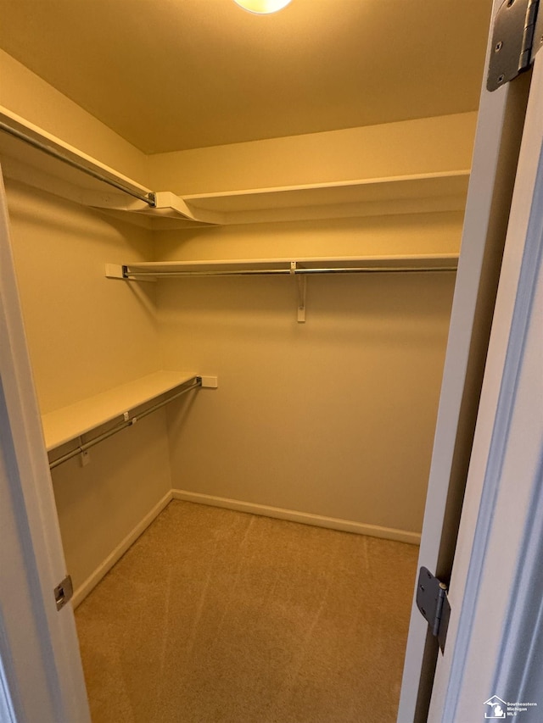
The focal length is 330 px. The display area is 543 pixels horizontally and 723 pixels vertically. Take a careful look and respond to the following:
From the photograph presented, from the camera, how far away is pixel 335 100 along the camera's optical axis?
62.8 inches

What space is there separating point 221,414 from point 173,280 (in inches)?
40.4

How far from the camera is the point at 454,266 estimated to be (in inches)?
65.4

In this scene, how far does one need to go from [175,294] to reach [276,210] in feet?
2.95

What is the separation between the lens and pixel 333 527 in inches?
92.1

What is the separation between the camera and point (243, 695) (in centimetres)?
136

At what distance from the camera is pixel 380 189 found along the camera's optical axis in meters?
1.63

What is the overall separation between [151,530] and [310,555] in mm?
1135

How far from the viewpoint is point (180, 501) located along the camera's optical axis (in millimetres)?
2654

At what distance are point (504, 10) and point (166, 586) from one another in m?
2.43

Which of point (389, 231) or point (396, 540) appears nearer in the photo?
point (389, 231)

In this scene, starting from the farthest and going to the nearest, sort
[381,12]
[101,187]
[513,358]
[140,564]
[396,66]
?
[140,564] > [101,187] > [396,66] > [381,12] > [513,358]

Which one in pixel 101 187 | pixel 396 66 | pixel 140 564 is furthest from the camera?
pixel 140 564

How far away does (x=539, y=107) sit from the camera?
34 centimetres

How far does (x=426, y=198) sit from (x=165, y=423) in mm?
2282

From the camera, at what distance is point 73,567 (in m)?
1.74

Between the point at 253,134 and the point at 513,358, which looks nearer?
the point at 513,358

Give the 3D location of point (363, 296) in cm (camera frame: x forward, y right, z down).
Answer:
(200, 56, -40)

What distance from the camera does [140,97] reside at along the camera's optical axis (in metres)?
1.55

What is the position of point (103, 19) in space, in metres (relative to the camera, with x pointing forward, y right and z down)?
(1.15, -0.59, -1.20)

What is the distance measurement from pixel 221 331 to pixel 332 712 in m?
1.98

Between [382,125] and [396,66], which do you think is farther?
[382,125]

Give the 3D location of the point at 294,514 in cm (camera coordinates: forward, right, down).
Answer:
(240, 17, 112)
